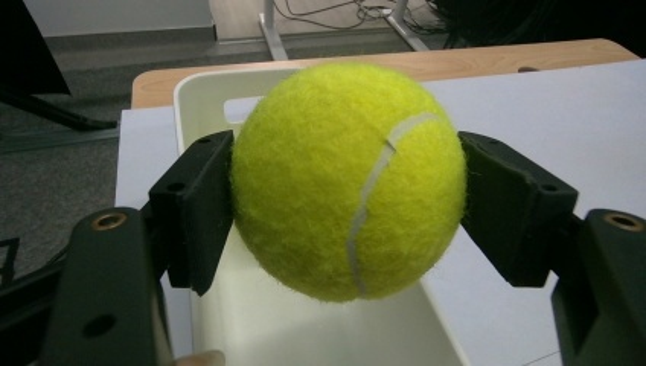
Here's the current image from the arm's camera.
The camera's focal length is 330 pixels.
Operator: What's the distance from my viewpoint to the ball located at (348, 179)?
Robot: Roughly 63 mm.
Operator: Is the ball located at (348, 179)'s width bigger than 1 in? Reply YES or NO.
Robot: YES.
